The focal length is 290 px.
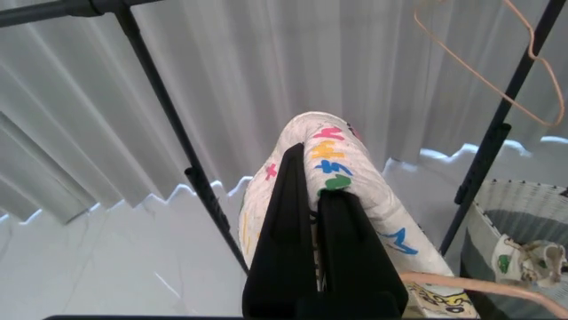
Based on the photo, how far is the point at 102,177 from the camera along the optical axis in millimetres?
1479

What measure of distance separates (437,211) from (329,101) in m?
0.728

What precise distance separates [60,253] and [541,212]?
2065 mm

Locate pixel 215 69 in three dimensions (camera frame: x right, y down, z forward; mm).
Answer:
(-272, -375, 1151)

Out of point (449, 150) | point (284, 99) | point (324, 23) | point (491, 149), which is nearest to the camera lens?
point (491, 149)

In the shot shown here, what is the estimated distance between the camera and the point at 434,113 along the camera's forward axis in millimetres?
1343

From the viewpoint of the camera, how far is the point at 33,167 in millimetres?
1389

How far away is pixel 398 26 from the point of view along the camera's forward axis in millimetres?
1061

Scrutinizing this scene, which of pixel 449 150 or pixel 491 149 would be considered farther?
pixel 449 150

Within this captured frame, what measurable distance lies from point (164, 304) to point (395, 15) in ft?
4.836

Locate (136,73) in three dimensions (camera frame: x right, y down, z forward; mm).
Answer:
(-589, -362, 1146)

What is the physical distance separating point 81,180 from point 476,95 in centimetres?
195.0

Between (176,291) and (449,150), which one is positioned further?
(449,150)

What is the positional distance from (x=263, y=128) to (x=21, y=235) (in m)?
1.483

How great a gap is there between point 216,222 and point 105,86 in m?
0.803

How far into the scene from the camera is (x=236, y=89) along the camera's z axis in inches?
47.93

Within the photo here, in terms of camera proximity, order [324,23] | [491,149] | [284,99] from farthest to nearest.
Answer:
[284,99] > [324,23] > [491,149]

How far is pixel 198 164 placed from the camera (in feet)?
2.292

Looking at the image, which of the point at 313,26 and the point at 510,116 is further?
the point at 510,116

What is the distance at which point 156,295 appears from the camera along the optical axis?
4.135 ft

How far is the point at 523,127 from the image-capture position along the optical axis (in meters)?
1.448

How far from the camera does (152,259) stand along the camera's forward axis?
4.535ft

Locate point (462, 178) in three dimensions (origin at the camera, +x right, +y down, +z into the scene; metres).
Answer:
(0.911, 0.074, 1.460)
